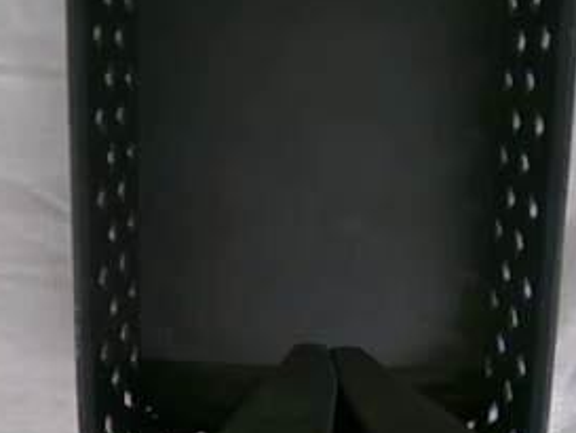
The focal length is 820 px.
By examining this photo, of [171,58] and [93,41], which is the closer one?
[93,41]

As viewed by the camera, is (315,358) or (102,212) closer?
(315,358)

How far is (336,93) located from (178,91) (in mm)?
54

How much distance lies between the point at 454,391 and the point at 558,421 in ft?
0.132

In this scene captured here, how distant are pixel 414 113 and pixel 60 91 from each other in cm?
12.3

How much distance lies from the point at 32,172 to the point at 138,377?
0.271 feet

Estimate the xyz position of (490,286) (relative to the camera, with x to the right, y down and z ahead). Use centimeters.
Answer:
(6.9, 2.4, 28.3)

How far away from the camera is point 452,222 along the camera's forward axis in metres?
0.285

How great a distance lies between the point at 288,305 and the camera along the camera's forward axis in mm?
292

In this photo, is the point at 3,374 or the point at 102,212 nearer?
the point at 102,212

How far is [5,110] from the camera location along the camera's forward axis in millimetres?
287

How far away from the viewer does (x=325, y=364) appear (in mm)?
96

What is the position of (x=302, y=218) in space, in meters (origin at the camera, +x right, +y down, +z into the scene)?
(0.005, 0.001, 0.287)

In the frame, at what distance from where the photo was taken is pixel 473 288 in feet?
0.944

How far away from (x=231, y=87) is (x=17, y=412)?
5.83 inches

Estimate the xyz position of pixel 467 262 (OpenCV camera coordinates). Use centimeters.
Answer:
(6.2, 1.6, 28.6)

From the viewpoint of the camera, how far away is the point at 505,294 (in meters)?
0.266

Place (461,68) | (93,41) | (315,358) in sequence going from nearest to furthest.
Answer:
(315,358)
(93,41)
(461,68)

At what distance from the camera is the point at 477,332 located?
290 mm

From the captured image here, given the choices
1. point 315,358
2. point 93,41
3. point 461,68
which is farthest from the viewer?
point 461,68

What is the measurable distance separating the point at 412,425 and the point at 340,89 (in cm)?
21.0

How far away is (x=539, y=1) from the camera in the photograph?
0.237 metres

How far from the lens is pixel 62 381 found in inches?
11.95
